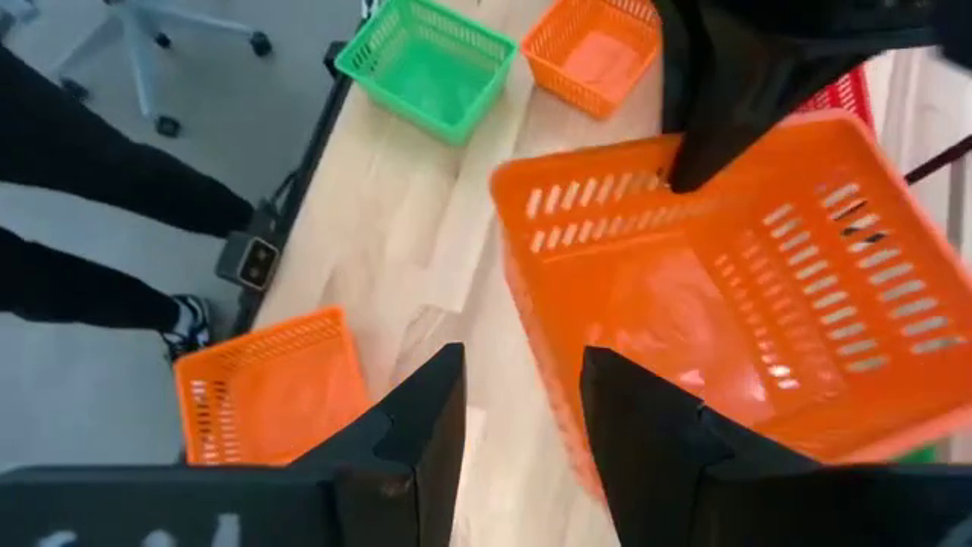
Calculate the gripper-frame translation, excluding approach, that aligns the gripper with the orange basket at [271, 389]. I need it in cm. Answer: left 21 centimeters, down 20 centimeters
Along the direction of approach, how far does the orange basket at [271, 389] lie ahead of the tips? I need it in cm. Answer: 30 centimeters
